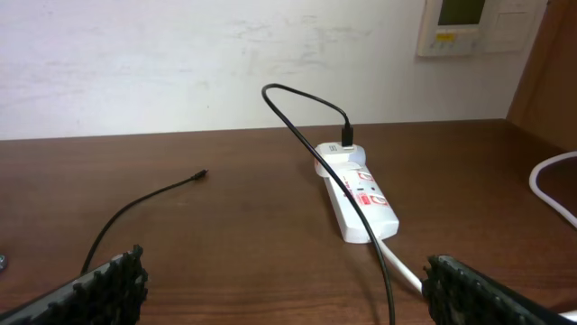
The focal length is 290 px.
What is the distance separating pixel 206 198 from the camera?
0.411m

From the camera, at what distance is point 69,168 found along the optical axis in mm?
490

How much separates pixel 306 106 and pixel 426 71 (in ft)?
0.824

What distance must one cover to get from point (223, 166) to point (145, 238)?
17.7 centimetres

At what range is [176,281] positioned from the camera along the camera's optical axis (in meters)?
0.291

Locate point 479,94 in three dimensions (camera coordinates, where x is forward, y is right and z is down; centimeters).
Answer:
(61.9, 41.3, -14.3)

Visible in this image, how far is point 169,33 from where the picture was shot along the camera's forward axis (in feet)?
1.712

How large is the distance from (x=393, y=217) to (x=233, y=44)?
0.410m

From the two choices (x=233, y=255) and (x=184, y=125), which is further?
(x=184, y=125)

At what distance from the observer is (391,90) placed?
60.4 centimetres

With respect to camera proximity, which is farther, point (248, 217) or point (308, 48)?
point (308, 48)

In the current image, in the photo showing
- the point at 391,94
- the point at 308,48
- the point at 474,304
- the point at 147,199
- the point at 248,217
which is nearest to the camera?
the point at 474,304

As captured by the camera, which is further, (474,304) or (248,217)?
(248,217)

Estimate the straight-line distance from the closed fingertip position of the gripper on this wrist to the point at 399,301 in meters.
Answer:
0.222

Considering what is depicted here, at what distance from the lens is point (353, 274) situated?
0.294 m

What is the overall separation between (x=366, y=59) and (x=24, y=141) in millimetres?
705

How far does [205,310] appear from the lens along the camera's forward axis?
0.863 feet

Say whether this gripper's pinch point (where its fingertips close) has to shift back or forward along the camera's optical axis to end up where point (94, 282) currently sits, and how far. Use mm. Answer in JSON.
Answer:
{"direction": "back", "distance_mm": 24}

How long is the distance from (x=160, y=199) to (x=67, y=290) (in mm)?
366

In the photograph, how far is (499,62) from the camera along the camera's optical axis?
587 millimetres

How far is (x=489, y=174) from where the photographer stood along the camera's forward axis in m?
0.453

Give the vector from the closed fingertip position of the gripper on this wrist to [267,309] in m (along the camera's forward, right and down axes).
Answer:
(0.168, -0.017, 0.098)

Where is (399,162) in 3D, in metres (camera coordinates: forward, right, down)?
(0.490, 0.191, 0.001)

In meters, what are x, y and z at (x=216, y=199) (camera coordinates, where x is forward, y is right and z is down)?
(0.409, -0.096, 0.052)

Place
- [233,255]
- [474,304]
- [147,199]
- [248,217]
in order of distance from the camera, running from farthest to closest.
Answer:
[147,199] → [248,217] → [233,255] → [474,304]

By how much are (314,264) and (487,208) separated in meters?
0.251

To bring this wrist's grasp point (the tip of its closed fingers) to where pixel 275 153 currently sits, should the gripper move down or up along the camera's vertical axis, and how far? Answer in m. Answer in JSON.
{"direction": "up", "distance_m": 0.048}
